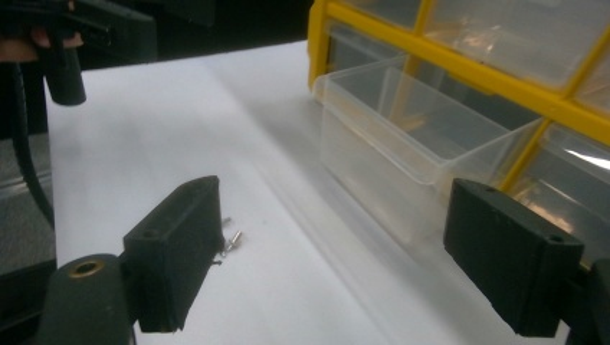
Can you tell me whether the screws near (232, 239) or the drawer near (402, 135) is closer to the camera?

drawer

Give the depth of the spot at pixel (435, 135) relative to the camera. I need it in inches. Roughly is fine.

10

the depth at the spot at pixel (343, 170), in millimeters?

261

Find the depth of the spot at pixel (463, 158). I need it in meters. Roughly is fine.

0.17

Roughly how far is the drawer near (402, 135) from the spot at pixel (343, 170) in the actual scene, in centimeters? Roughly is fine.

9

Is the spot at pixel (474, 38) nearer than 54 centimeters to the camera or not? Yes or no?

Yes

